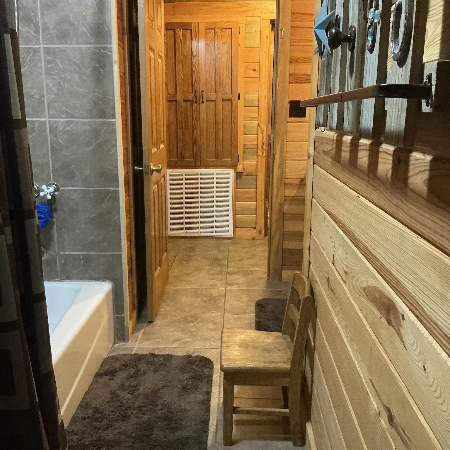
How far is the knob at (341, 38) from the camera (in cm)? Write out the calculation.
Edge pixels: (327, 38), (355, 38)
Actual size ≈ 6.0 cm
Size in the image = 355 - 327 = 28 px
Focal length ≈ 480 px
Depth = focal length × actual size / size in the image = 480 × 6.0 / 28 = 102.9 cm
